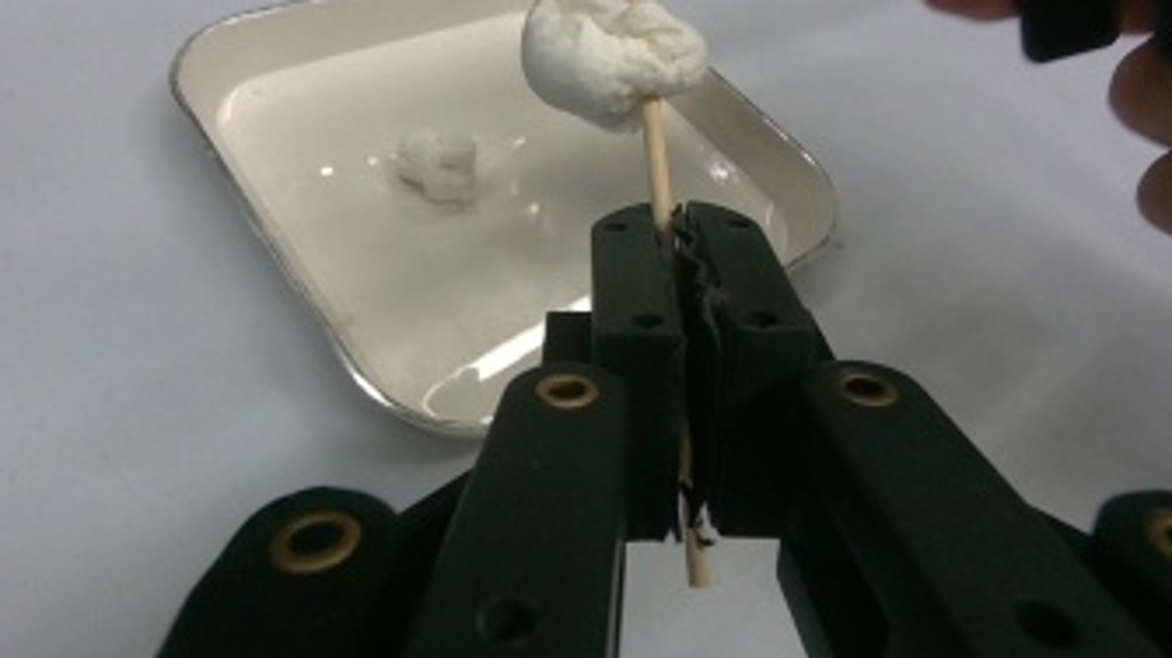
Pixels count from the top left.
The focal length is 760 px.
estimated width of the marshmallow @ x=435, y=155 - 2.2 cm.
